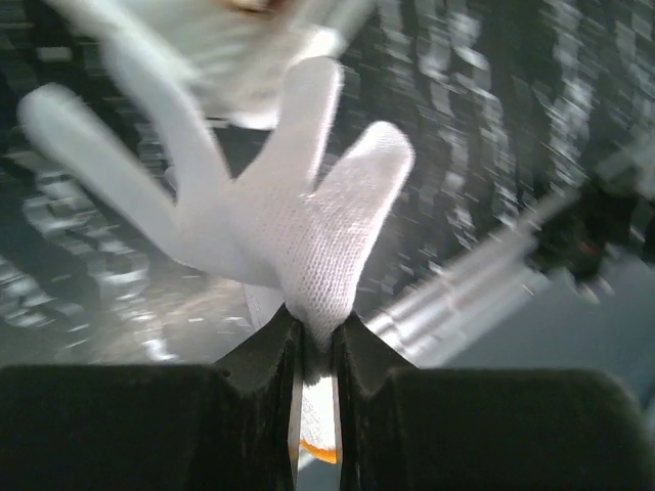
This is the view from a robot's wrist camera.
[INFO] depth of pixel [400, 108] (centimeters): 32.5
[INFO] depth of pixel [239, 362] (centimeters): 8.1
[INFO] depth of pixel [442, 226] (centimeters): 37.8
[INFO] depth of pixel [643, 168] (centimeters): 53.9
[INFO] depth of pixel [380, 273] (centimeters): 35.3
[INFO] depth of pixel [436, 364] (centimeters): 41.6
